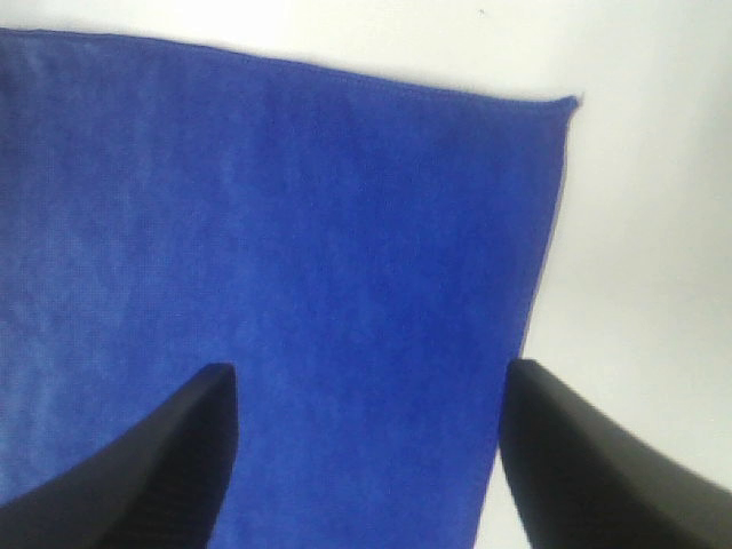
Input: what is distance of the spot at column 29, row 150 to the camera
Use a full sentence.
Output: The camera is separated from the spot at column 29, row 150 by 32.2cm.
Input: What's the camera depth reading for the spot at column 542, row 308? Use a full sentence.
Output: The camera is separated from the spot at column 542, row 308 by 22.8cm.
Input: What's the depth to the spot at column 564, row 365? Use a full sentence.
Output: The camera sees the spot at column 564, row 365 at a depth of 22.6cm.
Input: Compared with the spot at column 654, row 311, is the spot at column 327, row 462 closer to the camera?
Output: nope
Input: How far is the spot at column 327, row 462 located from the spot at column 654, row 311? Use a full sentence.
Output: From the spot at column 327, row 462 to the spot at column 654, row 311 it is 15.8cm.
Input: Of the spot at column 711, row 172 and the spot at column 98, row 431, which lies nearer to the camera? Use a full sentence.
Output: Out of the spot at column 711, row 172 and the spot at column 98, row 431, closest to the camera is the spot at column 711, row 172.
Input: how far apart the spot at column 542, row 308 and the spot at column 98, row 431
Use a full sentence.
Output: The spot at column 542, row 308 and the spot at column 98, row 431 sit about 25.7cm from each other.
